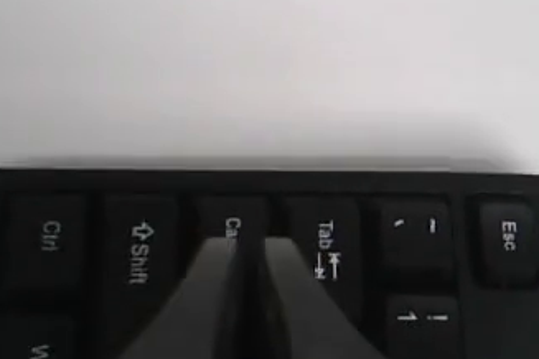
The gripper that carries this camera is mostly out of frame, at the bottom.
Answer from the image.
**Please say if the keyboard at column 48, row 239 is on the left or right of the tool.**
left

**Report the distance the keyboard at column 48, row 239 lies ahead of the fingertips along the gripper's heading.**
4.6 centimetres

